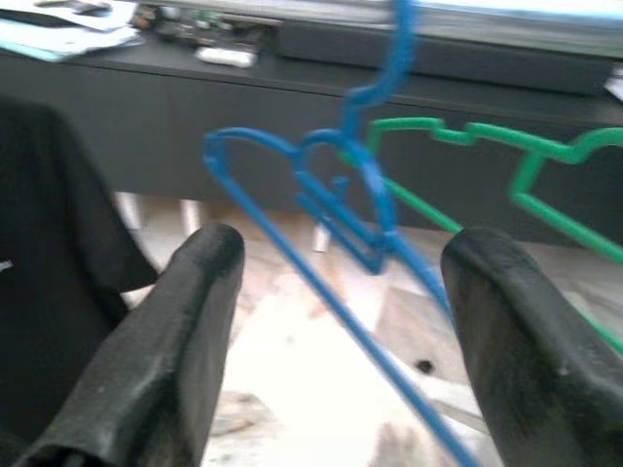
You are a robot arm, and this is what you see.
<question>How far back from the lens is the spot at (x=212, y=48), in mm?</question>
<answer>873 mm, roughly.</answer>
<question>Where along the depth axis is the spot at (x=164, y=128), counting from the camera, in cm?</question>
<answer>87.5 cm or so.</answer>
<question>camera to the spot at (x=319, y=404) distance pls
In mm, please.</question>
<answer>Around 859 mm.</answer>
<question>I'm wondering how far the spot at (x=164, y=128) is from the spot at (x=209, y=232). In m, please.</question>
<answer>Somewhere around 0.871 m.</answer>
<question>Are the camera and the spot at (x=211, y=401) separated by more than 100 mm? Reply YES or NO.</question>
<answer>NO.</answer>
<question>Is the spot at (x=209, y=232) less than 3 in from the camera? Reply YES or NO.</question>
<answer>NO.</answer>
